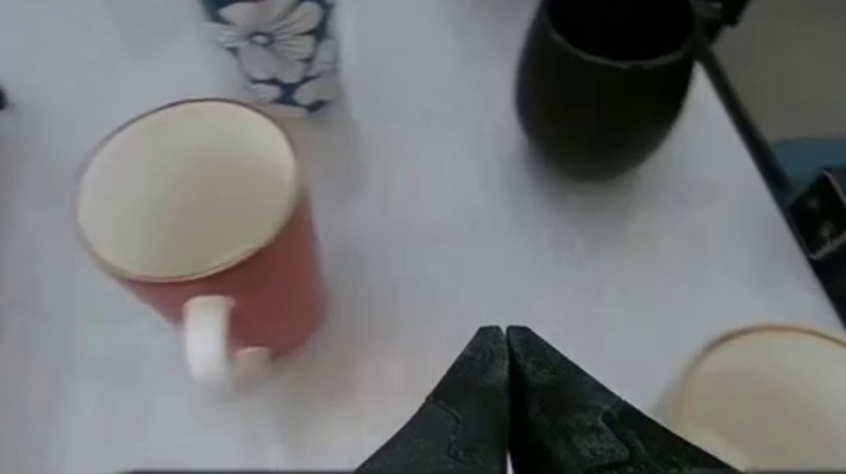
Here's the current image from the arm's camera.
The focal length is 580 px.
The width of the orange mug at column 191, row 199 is 8 centimeters.
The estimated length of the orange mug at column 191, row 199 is 14 centimeters.
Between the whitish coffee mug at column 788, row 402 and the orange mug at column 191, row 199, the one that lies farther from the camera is the orange mug.
